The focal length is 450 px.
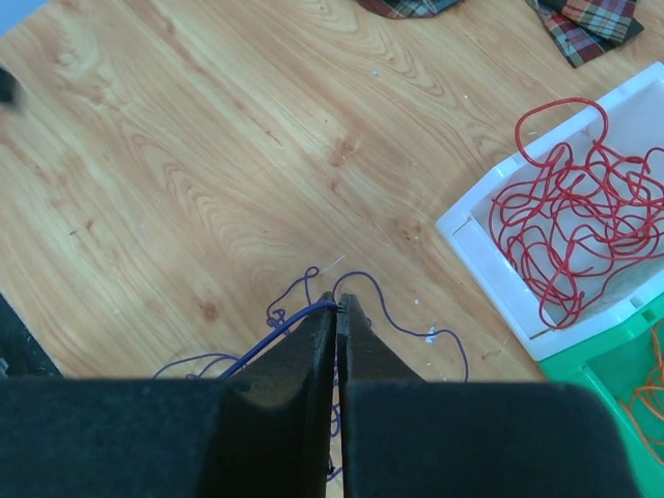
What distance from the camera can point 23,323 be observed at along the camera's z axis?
373 millimetres

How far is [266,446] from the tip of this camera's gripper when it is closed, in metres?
0.10

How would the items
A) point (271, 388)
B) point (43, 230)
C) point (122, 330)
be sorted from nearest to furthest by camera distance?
point (271, 388)
point (122, 330)
point (43, 230)

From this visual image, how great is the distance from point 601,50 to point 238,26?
1.082ft

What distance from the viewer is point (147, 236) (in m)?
0.38

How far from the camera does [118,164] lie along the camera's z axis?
397 millimetres

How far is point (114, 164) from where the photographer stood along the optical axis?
1.305 feet

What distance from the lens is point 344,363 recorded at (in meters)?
0.09

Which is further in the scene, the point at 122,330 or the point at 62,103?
the point at 62,103

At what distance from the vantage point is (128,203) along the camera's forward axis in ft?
1.27

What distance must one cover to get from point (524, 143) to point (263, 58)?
0.24 meters

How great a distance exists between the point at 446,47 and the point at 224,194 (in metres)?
0.24

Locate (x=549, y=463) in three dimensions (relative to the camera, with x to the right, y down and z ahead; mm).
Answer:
(15, 14, 29)

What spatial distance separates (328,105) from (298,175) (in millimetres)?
70

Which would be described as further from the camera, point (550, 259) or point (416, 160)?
point (416, 160)

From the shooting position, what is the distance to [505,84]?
38.0 centimetres

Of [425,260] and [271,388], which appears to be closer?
[271,388]

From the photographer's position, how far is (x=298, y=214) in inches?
14.59

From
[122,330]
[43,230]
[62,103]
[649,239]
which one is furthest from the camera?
[62,103]

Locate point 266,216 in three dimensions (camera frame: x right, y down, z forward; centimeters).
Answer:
(-5.4, -2.7, 37.3)

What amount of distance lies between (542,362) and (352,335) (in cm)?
24.3

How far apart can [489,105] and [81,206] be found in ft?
1.18

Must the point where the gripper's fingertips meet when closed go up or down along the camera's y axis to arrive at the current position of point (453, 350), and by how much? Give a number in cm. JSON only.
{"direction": "down", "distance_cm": 5.8}

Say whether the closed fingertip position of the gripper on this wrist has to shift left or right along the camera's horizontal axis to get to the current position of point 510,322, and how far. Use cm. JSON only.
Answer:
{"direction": "right", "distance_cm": 12.1}

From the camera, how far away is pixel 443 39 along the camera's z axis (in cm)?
39.6

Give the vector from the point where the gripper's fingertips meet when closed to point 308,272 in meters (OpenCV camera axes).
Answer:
(-0.021, 0.000, 0.209)

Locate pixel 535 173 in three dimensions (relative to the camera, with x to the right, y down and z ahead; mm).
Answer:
(141, -52, 299)
